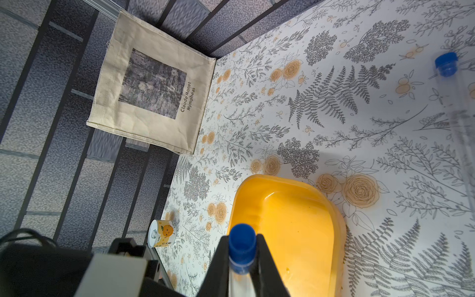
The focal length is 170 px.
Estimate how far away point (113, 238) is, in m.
0.610
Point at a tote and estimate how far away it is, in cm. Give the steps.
Pixel: (155, 75)
Endpoints: (138, 140), (169, 35)
Apparent size = √((169 − 138)² + (140 − 35)²) = 109 px
Physical size ≈ 35.0 cm
Depth = focal length × physical size / apparent size = 170 × 35.0 / 109 = 54.6 cm
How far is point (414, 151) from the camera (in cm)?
18.7
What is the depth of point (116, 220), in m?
0.612
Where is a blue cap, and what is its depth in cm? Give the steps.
Pixel: (241, 234)
Endpoints: (228, 244), (256, 244)
Apparent size = 256 − 228 = 28 px
Physical size ≈ 1.3 cm
Depth = focal length × physical size / apparent size = 170 × 1.3 / 28 = 7.9 cm
